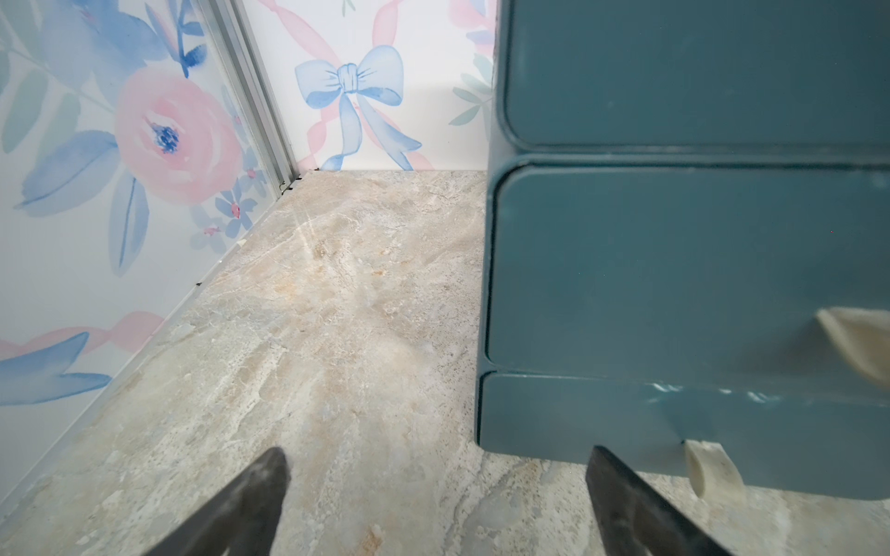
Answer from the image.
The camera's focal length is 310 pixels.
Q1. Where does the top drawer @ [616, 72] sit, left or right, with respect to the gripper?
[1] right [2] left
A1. [1] right

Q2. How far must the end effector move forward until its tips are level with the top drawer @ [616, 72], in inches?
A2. 0.6 in

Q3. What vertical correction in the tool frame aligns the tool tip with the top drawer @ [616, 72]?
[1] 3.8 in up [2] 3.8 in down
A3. [1] 3.8 in up

